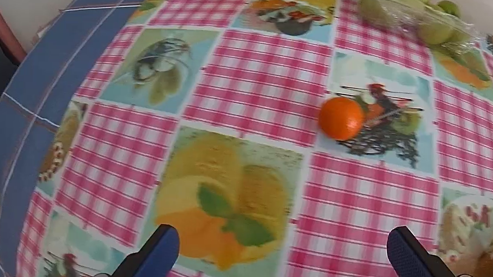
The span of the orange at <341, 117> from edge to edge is 0.04m.
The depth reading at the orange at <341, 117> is 0.19m.
